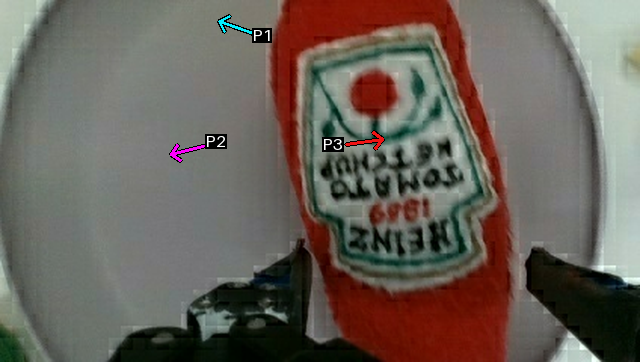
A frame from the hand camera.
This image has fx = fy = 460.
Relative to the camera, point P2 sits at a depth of 20.0 centimetres.
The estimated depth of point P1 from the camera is 18.9 centimetres.
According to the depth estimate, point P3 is 15.5 centimetres from the camera.
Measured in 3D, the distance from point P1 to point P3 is 8.7 centimetres.
